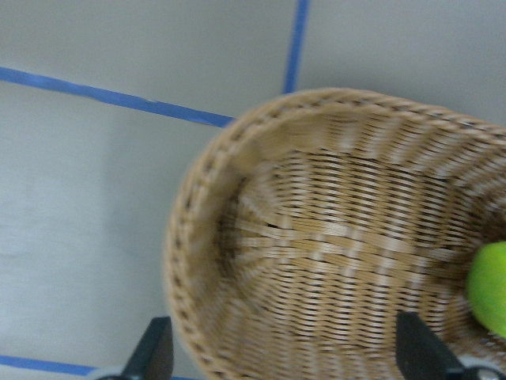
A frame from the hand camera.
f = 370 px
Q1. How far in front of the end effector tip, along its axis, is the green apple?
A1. Approximately 5in

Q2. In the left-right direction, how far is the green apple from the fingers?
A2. Right: 7in

